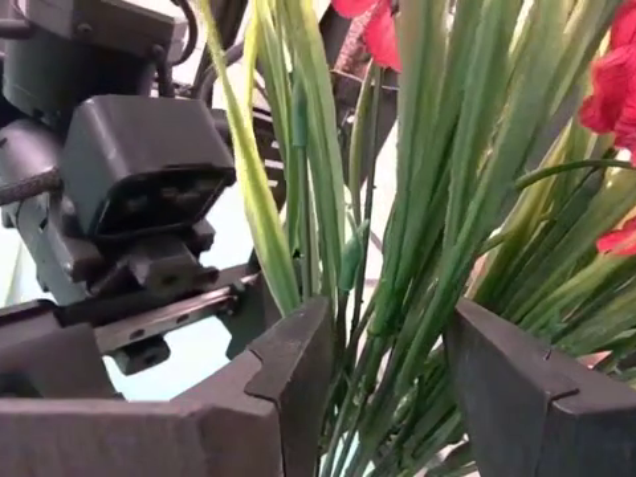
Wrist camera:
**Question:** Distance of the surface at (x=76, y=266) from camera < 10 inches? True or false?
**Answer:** True.

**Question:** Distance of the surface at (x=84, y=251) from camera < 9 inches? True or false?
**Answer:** True.

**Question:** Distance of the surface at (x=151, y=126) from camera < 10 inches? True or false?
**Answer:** True.

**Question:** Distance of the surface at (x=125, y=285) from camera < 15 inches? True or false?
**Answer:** True.

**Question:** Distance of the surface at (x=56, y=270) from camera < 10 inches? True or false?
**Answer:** True.

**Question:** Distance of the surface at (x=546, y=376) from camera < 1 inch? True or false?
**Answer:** False.

